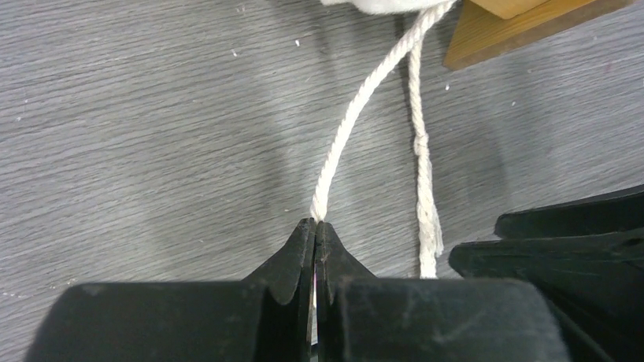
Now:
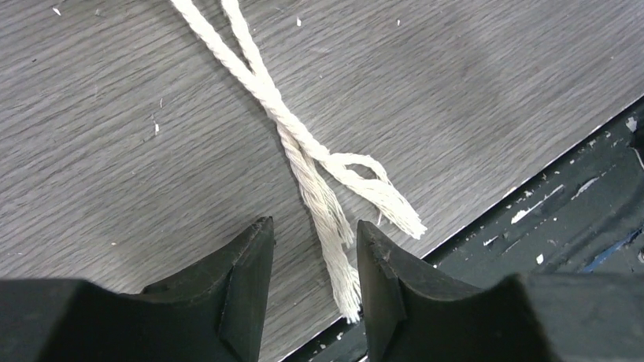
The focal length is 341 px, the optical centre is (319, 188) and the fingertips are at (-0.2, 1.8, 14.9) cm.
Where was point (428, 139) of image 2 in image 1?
[509, 193]
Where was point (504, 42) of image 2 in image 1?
[582, 136]
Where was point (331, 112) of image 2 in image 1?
[450, 157]
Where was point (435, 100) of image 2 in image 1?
[522, 166]
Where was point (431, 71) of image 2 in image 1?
[526, 144]
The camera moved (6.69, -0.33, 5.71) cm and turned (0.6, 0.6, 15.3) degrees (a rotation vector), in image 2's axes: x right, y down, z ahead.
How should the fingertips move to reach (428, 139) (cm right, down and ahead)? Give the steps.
In image 1: (509, 193)
Lens distortion: small
With the camera's turn undone = (509, 193) rotated by (-0.6, -0.6, -15.3) degrees = (499, 147)
Disparity in x = 499 − 428 = 71 px
Pixels from centre = 499 − 319 = 180 px
Depth = (focal length × move right − pixels from centre × move ahead) ÷ disparity = (341 × 6.69 − 180 × 5.71) ÷ 71 = (2281.29 − 1027.8) ÷ 71 = 1253.49 ÷ 71 = 17.7 cm
Right of the camera = (x − centre x) × depth ÷ focal length = (428 − 319) × 17.7 ÷ 341 = 5.7 cm
Down from the camera = (y − centre y) × depth ÷ focal length = (139 − 188) × 17.7 ÷ 341 = -2.5 cm
From the fingertips = (right, down, depth) − fingertips = (5.7, -2.5, 17.7) − (-0.2, 1.8, 14.9) = (5.9, -4.3, 2.8) cm
Between the fingers? no
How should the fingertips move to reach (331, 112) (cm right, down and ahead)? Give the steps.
In image 1: (450, 157)
Lens distortion: small
With the camera's turn undone = (450, 157) rotated by (-0.6, -0.6, -15.3) degrees = (434, 128)
Disparity in x = 434 − 331 = 103 px
Pixels from centre = 434 − 319 = 115 px
Depth = (focal length × move right − pixels from centre × move ahead) ÷ disparity = (341 × 6.69 − 115 × 5.71) ÷ 103 = (2281.29 − 656.65) ÷ 103 = 1624.64 ÷ 103 = 15.8 cm
Right of the camera = (x − centre x) × depth ÷ focal length = (331 − 319) × 15.8 ÷ 341 = 0.6 cm
Down from the camera = (y − centre y) × depth ÷ focal length = (112 − 188) × 15.8 ÷ 341 = -3.5 cm
From the fingertips = (right, down, depth) − fingertips = (0.6, -3.5, 15.8) − (-0.2, 1.8, 14.9) = (0.8, -5.3, 0.9) cm
Between the fingers? no
